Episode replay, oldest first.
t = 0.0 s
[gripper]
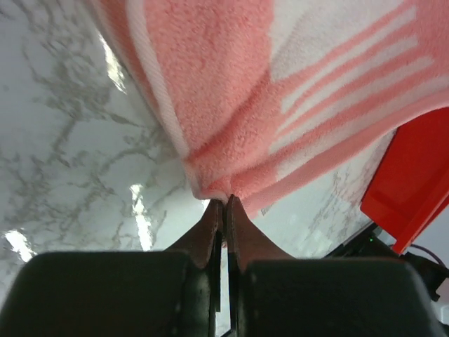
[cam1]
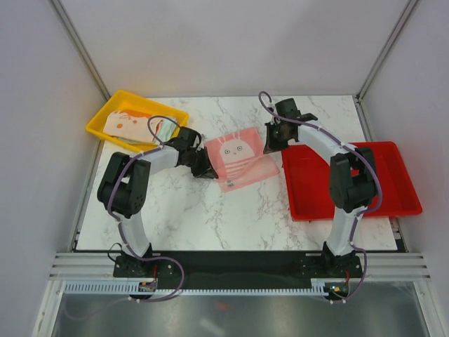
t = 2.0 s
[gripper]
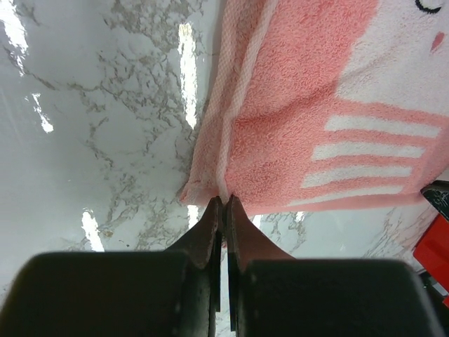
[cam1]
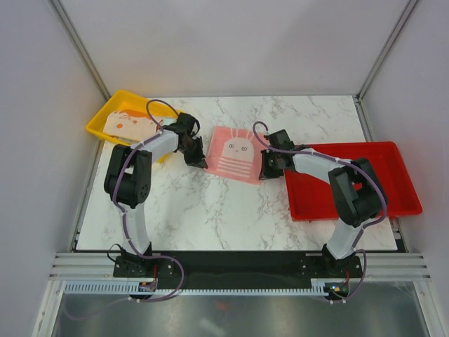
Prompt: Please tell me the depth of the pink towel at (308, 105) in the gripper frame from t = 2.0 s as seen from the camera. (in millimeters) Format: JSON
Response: {"value_mm": 146}

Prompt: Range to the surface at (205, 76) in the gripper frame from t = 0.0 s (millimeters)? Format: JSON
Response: {"value_mm": 116}

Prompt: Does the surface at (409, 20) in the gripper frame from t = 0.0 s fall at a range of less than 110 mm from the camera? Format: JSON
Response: {"value": false}

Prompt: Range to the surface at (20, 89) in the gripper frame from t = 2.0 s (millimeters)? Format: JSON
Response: {"value_mm": 94}

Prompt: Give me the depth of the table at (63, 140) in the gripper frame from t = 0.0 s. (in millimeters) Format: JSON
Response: {"value_mm": 98}

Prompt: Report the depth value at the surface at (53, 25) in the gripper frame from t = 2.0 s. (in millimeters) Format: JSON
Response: {"value_mm": 87}

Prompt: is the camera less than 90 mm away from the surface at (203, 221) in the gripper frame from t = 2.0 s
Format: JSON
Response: {"value": false}

